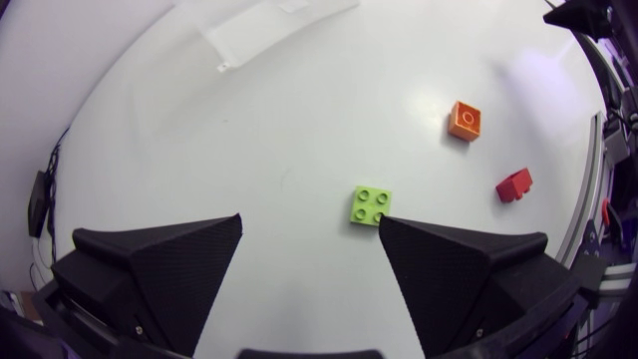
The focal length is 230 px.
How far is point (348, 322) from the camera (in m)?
0.170
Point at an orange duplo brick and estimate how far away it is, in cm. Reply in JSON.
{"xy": [464, 126], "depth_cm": 19.2}
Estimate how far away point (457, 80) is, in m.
0.224
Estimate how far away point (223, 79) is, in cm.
27.5
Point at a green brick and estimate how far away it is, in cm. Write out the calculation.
Location: (371, 202)
Opposite edges: (367, 224), (373, 188)
Size in pixels = √((373 − 367)² + (224 − 188)²) = 36 px
Physical size ≈ 3.1 cm
Depth = focal length × physical size / size in pixels = 230 × 3.1 / 36 = 19.8 cm
